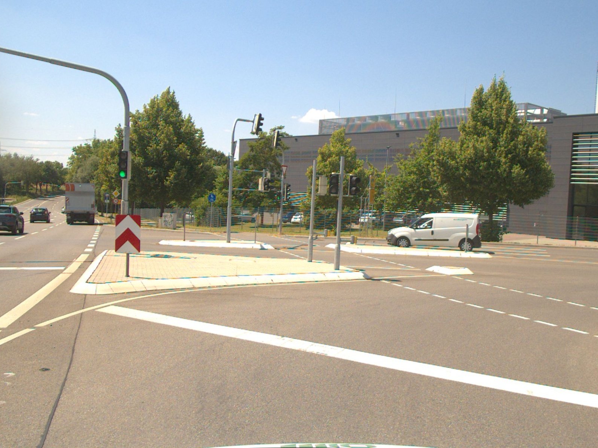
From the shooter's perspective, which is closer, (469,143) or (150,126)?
(469,143)

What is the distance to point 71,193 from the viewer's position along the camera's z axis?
5350cm

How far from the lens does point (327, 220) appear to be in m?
56.4

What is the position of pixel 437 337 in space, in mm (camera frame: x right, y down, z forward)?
(1879, 1469, 8218)

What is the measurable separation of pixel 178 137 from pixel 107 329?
149 ft

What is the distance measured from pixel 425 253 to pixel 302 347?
20.9m

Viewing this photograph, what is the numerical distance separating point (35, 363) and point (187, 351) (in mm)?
1558

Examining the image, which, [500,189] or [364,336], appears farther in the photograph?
[500,189]

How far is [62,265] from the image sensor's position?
1613 cm

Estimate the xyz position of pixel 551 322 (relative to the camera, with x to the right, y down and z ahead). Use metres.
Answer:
(4.41, 1.64, 10.58)

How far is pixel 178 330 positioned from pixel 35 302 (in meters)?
3.37

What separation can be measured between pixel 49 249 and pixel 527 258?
786 inches

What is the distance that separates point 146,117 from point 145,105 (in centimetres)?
167

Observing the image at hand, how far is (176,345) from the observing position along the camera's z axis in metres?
7.10

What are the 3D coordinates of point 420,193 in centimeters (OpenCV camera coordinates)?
(1008, -237, 5006)

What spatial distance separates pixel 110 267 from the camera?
14.0m

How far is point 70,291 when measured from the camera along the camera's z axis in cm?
1163

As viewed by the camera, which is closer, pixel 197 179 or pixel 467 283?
pixel 467 283

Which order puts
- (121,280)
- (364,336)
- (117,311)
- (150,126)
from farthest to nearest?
(150,126) > (121,280) > (117,311) > (364,336)

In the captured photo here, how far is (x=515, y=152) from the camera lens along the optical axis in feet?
121

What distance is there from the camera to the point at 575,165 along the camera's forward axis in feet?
196

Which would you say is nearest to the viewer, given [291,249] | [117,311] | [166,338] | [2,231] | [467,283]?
[166,338]

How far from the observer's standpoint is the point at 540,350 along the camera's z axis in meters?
7.75
